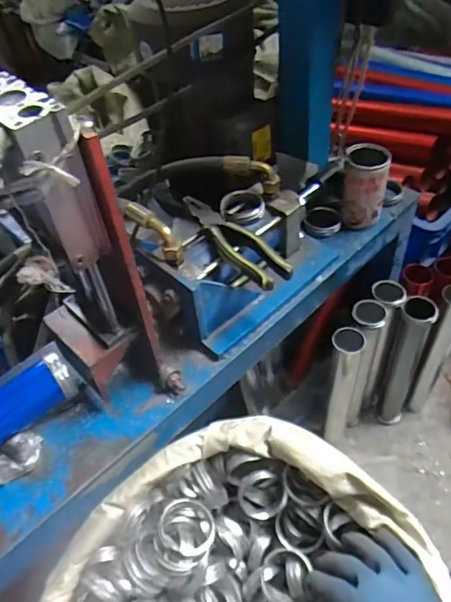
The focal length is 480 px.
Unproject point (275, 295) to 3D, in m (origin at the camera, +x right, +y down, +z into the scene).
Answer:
(0.066, -0.007, 0.636)

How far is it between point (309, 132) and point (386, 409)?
1.939 ft

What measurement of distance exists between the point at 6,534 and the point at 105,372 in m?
0.181

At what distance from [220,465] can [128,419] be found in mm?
125

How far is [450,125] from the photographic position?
884 millimetres

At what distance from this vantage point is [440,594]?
0.431m

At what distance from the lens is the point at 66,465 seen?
1.681 feet

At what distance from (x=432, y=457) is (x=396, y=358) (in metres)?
0.245

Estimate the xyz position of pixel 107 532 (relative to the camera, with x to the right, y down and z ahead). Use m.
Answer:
(-0.124, 0.244, 0.502)

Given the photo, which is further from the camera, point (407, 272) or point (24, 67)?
point (24, 67)

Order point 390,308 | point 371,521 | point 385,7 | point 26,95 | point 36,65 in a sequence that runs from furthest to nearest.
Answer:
1. point 36,65
2. point 390,308
3. point 385,7
4. point 371,521
5. point 26,95

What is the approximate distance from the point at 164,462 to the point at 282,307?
0.247 m

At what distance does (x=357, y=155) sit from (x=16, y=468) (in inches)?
23.56

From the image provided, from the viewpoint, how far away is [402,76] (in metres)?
1.047

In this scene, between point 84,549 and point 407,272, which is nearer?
point 84,549

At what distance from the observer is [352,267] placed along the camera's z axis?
730 millimetres

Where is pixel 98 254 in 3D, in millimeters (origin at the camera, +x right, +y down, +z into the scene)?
(-112, -41, 421)

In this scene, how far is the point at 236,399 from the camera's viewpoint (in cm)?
95.8

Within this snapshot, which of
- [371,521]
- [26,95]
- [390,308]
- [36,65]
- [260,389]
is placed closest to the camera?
[26,95]

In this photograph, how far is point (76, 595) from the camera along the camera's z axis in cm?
51.0

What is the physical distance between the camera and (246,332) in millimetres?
608

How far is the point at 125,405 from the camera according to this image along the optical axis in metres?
0.553

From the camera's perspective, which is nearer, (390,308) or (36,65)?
(390,308)
